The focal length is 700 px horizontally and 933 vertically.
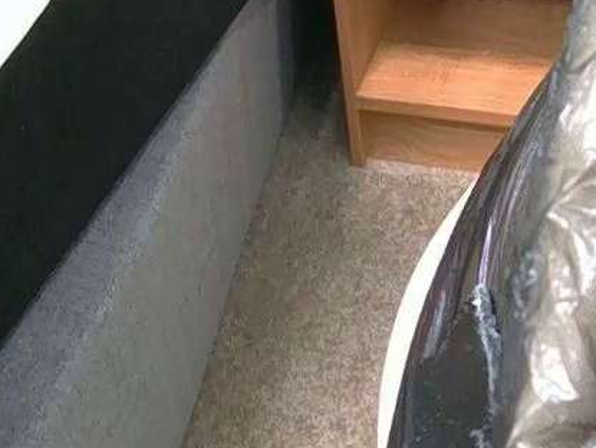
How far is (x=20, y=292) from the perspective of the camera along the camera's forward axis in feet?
1.396

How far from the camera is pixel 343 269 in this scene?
0.640 metres

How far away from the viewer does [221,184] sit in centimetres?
62.6

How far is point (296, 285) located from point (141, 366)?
166mm

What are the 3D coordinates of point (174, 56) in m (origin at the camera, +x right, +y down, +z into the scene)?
(-0.084, -0.089, 0.535)

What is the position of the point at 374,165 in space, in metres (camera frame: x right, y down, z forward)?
(0.080, -0.044, 0.721)

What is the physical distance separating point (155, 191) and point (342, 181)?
23.5cm

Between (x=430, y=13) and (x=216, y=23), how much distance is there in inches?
10.98

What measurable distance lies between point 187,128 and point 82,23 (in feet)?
0.412

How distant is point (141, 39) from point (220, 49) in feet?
0.356

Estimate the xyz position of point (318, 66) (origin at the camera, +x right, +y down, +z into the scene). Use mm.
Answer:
(27, -134, 821)

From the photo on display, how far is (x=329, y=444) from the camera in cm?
53.1

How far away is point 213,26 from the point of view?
1.908 feet

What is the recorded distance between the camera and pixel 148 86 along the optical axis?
1.683 ft

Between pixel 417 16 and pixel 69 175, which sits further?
pixel 417 16

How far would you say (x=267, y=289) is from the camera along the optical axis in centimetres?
63.7

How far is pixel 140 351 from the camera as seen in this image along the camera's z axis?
20.16 inches

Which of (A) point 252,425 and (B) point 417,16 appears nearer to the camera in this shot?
(A) point 252,425

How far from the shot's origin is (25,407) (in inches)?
16.19

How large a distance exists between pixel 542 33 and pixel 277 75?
27.7 cm
